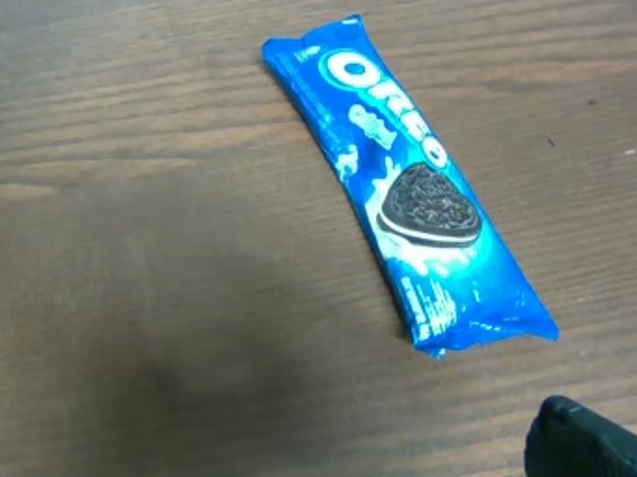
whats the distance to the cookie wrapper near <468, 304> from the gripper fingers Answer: 17.4 cm, roughly.
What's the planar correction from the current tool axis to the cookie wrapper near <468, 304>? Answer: The gripper should go 9.4 cm to the right and 6.6 cm down.
